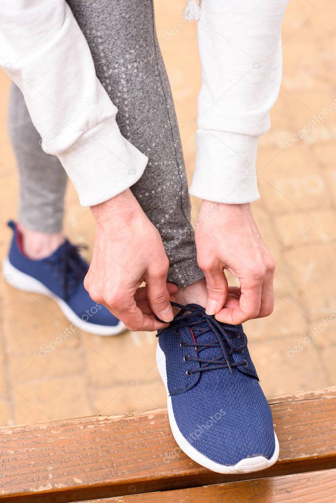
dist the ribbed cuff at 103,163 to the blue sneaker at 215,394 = 23.9 centimeters
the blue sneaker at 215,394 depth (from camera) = 73.4 centimeters
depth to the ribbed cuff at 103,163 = 70.3 centimeters
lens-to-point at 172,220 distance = 77.6 centimeters
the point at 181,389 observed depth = 75.7 centimeters
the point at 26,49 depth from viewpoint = 67.7 centimeters
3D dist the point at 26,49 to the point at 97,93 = 7.2 centimeters
